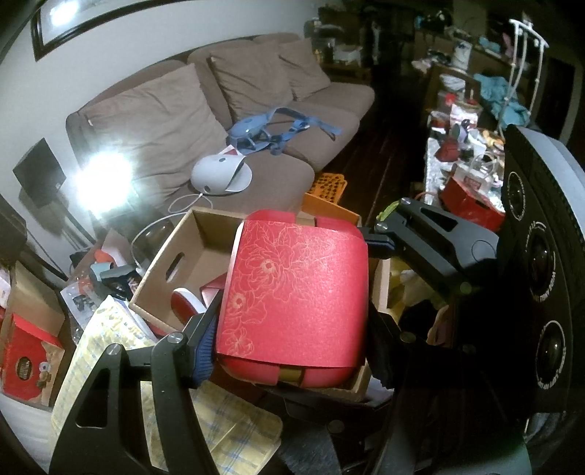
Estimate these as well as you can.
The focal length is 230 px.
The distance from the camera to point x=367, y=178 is 135.9 centimetres.
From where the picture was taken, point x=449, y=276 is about 9.2 centimetres away.
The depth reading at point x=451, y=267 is 9.4 centimetres.
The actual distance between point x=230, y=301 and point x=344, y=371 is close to 4.9 centimetres.
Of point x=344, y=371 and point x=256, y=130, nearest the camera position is point x=344, y=371.
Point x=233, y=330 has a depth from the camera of 7.1 centimetres.
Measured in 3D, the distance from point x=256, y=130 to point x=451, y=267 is 98.4 centimetres.
